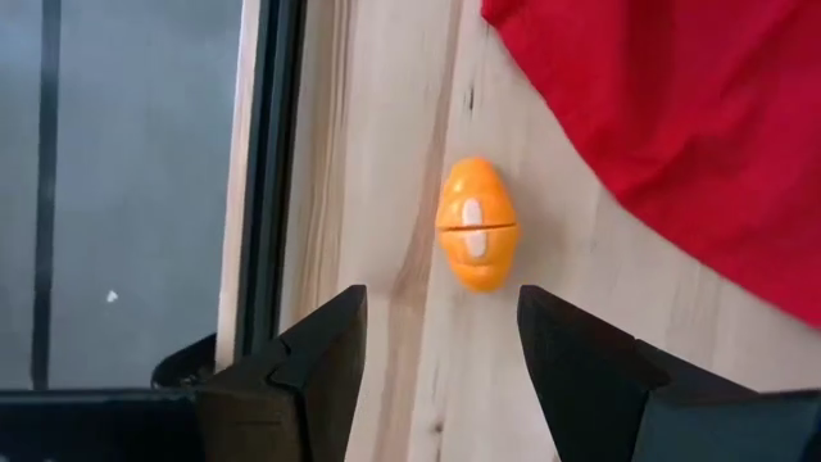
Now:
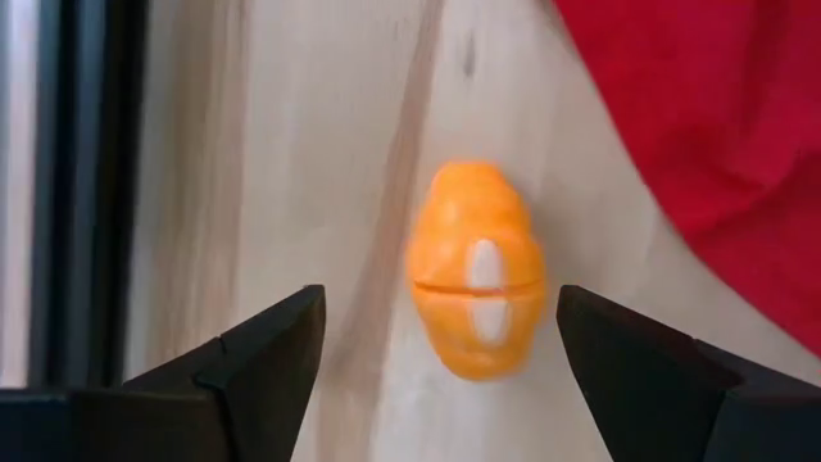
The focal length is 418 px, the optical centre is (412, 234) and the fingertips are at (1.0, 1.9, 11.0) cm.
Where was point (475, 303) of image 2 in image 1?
[467, 234]
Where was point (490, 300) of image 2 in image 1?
[476, 232]
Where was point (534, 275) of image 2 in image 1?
[504, 219]
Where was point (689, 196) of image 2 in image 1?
[617, 172]
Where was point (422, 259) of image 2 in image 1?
[441, 214]
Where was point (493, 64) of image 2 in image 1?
[485, 102]
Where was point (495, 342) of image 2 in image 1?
[482, 257]
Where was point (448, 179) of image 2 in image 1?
[458, 169]
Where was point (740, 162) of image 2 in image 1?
[645, 147]
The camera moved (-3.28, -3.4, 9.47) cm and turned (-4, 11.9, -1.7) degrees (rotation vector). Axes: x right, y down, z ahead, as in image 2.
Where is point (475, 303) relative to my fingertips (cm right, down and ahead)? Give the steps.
In image 1: (467, 234)
Lens distortion: small
With the camera's turn undone = (467, 234) rotated by (4, -11.9, 1.7) degrees = (380, 205)
Shift in y = 205 - 303 = -98 px
Pixels from centre = 205 - 234 = -29 px
Depth = (focal length × move down - pixels from centre × move ahead) / shift = (418 × (-3.4) - (-29) × 9.47) / (-98) = (-1421.2 - (-274.63)) / (-98) = -1146.57 / (-98) = 11.7 cm
Right of the camera = (x - centre x) × depth / focal length = (475 - 412) × 11.7 / 418 = 1.8 cm
Down from the camera = (y - centre y) × depth / focal length = (303 - 234) × 11.7 / 418 = 1.9 cm
Offset = (right, down, depth) - fingertips = (1.8, 1.9, 11.7) - (1.0, 1.9, 11.0) = (0.8, 0.0, 0.7) cm
Between the fingers? maybe
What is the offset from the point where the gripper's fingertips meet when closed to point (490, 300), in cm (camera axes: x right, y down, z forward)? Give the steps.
In image 1: (476, 232)
Lens distortion: small
With the camera's turn undone = (476, 232) rotated by (4, -11.9, 1.7) degrees = (389, 203)
Shift in x = 389 - 490 = -101 px
Pixels from centre = 389 - 412 = -23 px
Depth = (focal length × move right - pixels from centre × move ahead) / shift = (418 × (-3.28) - (-23) × 9.47) / (-101) = (-1371.04 - (-217.81)) / (-101) = -1153.23 / (-101) = 11.4 cm
Right of the camera = (x - centre x) × depth / focal length = (490 - 412) × 11.4 / 418 = 2.1 cm
Down from the camera = (y - centre y) × depth / focal length = (300 - 234) × 11.4 / 418 = 1.8 cm
Offset = (right, down, depth) - fingertips = (2.1, 1.8, 11.4) - (1.0, 1.9, 11.0) = (1.1, -0.1, 0.4) cm
Between the fingers? yes
